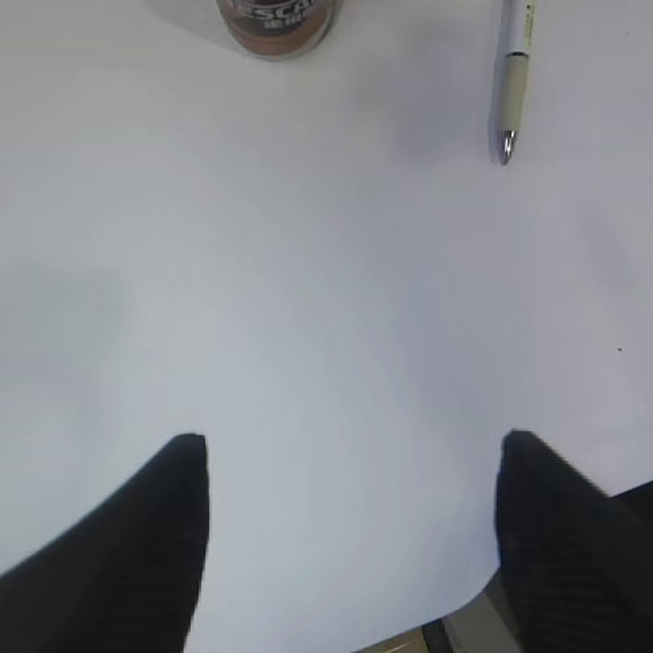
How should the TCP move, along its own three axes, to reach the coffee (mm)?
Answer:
33 millimetres left / 80 millimetres up / 225 millimetres forward
